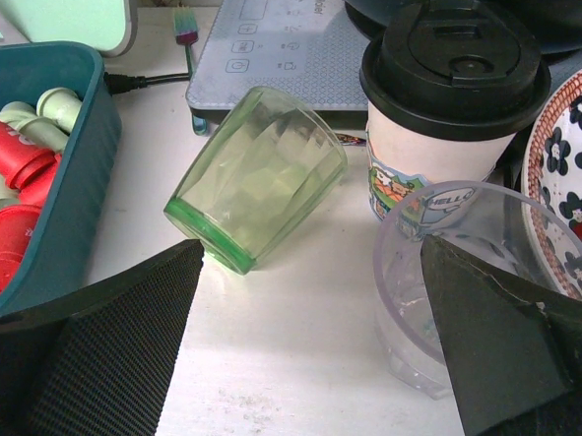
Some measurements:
sideways move needed to align with the teal storage basket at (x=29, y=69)? [m] A rough figure will do.
Answer:
0.21 m to the left
Which way must you shift to be aligned with the patterned plate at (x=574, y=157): left or right?
Answer:
Right
Ignoring left-right and up-down, how far ahead of the fingers along the approach axis is the teal storage basket? [m] A rough figure will do.
Answer:
Approximately 0.19 m
Along the gripper's pointing direction, would the patterned plate lie beyond a 0.039 m advance?
Answer:
Yes
